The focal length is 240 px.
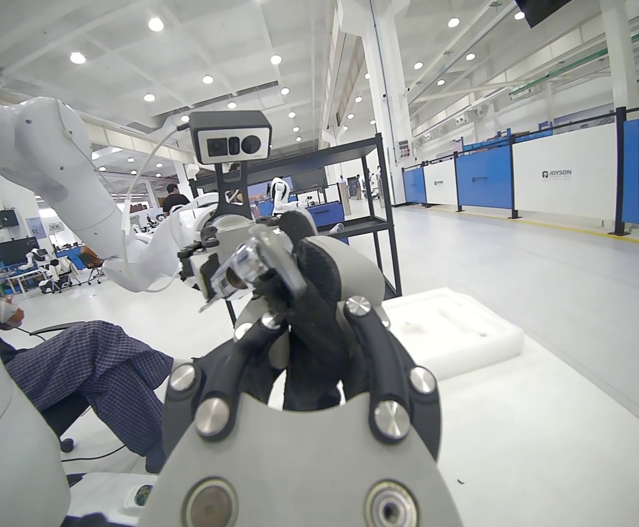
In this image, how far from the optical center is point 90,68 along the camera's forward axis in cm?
399.6

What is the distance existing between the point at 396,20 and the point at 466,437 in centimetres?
621.2

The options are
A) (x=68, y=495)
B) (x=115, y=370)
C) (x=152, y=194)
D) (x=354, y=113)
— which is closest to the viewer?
(x=68, y=495)

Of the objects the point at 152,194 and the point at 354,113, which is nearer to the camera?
the point at 152,194

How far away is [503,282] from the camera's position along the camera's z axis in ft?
5.693

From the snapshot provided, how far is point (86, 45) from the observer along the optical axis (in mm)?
3559

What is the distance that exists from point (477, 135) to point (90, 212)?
280.32 inches

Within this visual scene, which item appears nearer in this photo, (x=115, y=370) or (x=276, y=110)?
(x=115, y=370)

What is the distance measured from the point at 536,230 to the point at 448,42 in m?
4.784

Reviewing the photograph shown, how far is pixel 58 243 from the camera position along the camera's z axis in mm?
4961

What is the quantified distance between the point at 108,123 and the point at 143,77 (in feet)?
4.650

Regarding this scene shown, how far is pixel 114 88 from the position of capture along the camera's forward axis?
4636 mm

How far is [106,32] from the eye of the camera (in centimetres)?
346.5

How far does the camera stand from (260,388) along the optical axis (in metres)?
0.081

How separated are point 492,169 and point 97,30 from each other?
6.484 m

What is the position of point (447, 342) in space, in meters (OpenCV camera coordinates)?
(0.236, 0.146, 0.398)

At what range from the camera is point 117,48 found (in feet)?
12.529

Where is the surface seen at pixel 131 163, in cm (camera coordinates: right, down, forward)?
(-457.9, -240.8, 608.9)

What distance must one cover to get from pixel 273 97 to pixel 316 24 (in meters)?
2.204

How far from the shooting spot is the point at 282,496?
4.5 centimetres

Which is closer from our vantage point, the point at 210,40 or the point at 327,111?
the point at 210,40

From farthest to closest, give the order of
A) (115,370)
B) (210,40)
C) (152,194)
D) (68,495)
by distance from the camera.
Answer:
(152,194), (210,40), (115,370), (68,495)

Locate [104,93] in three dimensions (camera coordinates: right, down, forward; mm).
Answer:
(-4215, -3398, 4671)
